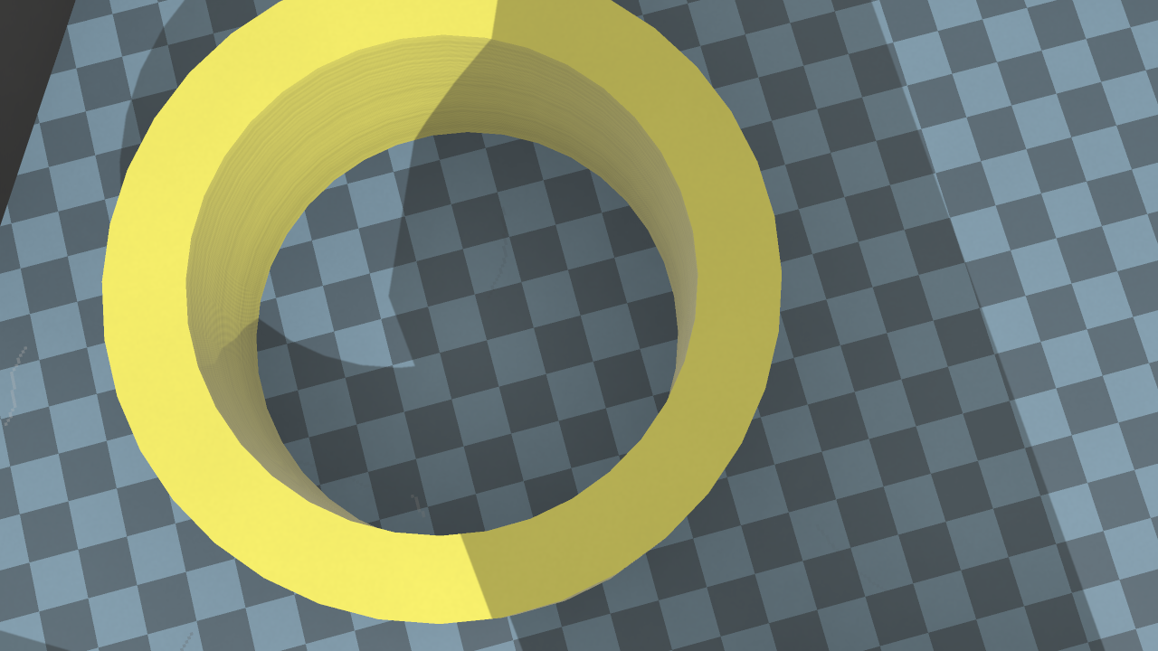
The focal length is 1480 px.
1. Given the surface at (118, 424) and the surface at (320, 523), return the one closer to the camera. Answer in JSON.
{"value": "surface at (320, 523)"}
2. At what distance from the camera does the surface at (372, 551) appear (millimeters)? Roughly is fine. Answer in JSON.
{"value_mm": 213}
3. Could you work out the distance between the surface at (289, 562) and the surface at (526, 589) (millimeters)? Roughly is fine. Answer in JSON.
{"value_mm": 34}
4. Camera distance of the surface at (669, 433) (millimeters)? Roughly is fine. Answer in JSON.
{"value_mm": 216}
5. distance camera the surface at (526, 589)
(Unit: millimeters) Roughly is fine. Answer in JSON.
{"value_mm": 212}
